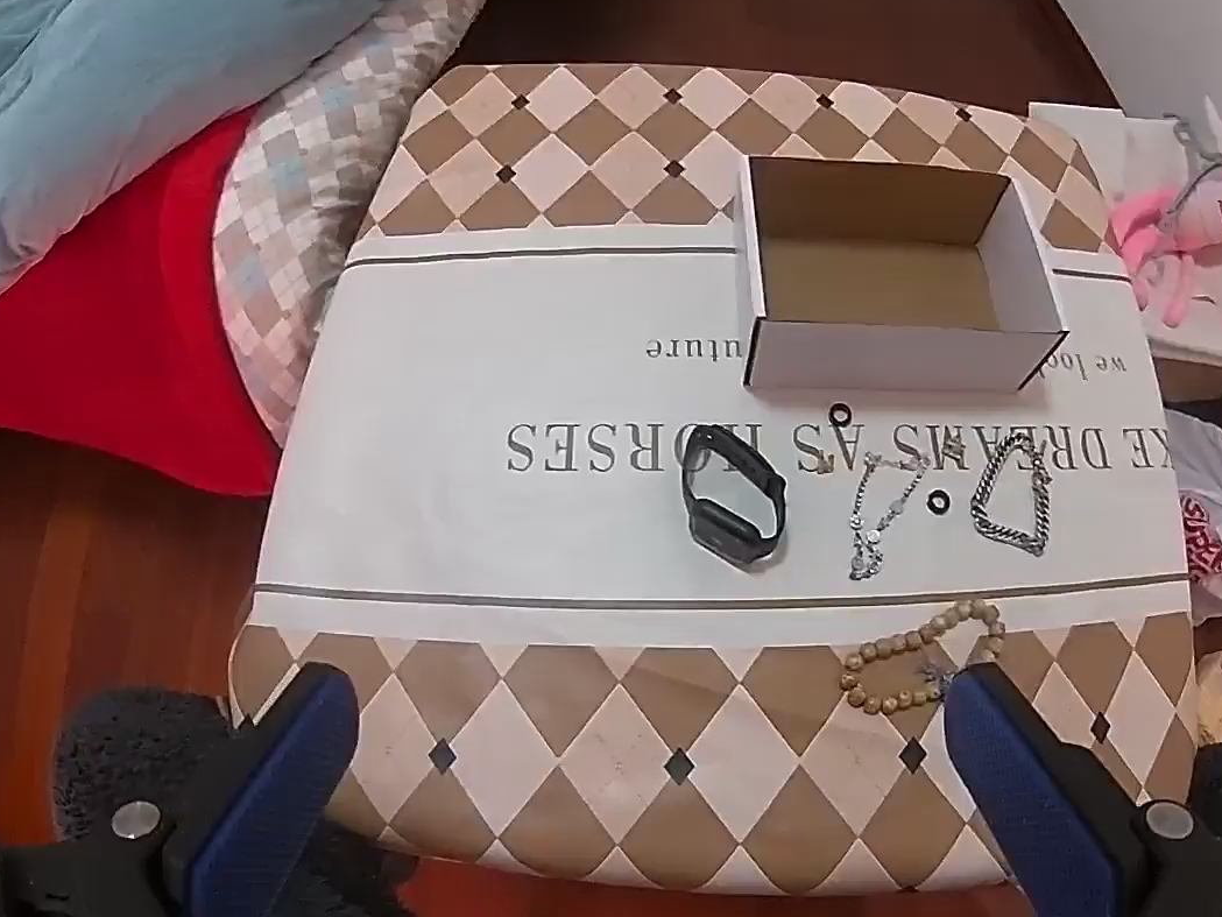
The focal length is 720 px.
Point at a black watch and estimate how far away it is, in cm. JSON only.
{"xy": [715, 528], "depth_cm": 35.0}
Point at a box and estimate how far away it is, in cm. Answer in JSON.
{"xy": [877, 275], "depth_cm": 43.8}
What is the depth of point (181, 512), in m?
0.841
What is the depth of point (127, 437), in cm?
62.0
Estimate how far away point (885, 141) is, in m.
0.491
